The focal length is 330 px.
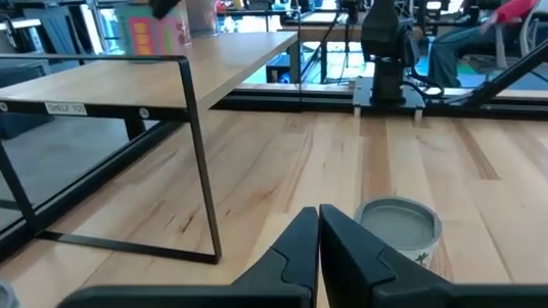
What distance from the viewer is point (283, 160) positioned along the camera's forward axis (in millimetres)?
476

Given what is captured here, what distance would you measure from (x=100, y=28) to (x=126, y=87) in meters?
4.281

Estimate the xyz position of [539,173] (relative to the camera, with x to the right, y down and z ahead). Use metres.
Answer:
(0.342, 0.025, 0.411)

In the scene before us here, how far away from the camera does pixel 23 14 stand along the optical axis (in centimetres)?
325.2

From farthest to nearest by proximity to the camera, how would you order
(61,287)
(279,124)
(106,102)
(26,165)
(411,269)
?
(26,165)
(279,124)
(61,287)
(106,102)
(411,269)

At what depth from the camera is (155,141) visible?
55.3 cm

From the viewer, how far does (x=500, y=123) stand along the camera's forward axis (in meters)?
0.559

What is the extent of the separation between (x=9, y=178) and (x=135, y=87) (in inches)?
6.24

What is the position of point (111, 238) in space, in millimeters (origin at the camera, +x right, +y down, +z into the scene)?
(-166, 87, 342)

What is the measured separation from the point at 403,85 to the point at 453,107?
0.100m

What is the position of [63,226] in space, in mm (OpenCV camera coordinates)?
(-228, 79, 363)

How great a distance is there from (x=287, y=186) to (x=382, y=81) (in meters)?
0.303

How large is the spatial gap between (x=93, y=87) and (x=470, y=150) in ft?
1.586

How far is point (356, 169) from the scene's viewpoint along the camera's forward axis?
0.444 meters

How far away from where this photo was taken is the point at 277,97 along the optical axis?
668 millimetres

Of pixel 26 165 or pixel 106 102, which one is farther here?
pixel 26 165

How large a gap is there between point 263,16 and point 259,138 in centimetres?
297.7

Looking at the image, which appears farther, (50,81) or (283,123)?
(283,123)

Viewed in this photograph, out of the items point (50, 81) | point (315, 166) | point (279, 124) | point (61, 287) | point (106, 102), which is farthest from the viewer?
point (279, 124)

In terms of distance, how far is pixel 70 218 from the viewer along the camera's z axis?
0.376m

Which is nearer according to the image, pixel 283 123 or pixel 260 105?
pixel 283 123

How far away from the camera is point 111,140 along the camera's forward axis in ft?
8.671

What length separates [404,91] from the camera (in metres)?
0.621
